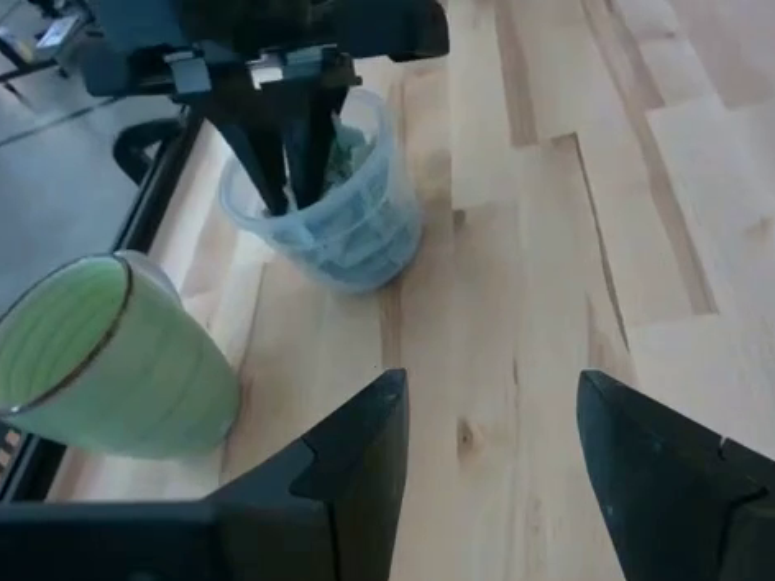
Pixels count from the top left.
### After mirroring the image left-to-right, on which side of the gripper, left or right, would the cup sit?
right

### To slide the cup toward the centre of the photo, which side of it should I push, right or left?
left

